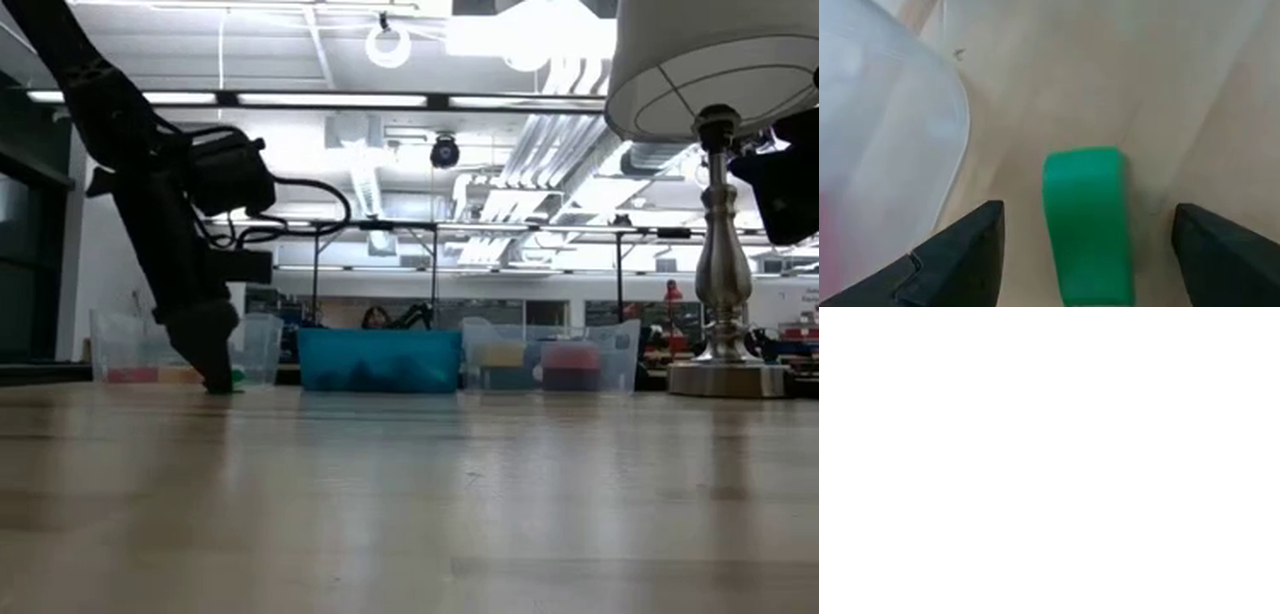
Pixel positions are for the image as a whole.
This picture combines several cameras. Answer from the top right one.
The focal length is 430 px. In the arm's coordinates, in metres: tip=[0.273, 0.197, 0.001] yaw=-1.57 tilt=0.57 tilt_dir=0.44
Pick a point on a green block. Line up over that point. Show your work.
Green block: at (1088, 227)
Spot straight below the gripper: (1095, 229)
Error right in the image ≈ 0.003 m
Error up in the image ≈ 0.001 m
Image right, in the arm's axes = (cos(yaw), sin(yaw)) = (cos(-1.57), sin(-1.57)) = (0.001, -1.000)
Image up, in the arm's axes = (-sin(yaw), cos(yaw)) = (1.000, 0.001)
Move = error right × image right + error up × image up = 0.003 × (0.001, -1.000) + 0.001 × (1.000, 0.001) = (0.001, -0.003) m
Goal = tip + move = (0.273, 0.197) + (0.001, -0.003) = (0.274, 0.194) m
Distance to move = √(0.001² + (-0.003)²) = 0.003 m
Already lined up (within 0.02 m)? 0.003 < 0.02, so yes
